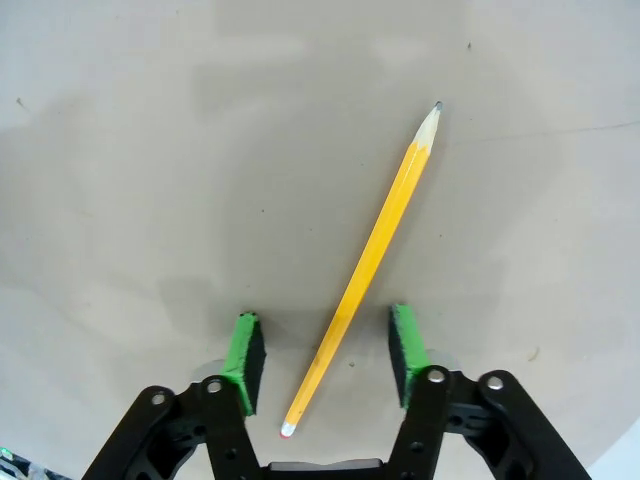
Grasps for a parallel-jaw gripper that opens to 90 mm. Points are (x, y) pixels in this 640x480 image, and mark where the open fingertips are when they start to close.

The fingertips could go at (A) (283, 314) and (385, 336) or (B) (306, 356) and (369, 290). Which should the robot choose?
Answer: A

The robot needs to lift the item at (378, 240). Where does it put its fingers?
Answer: [[304, 311], [371, 327]]

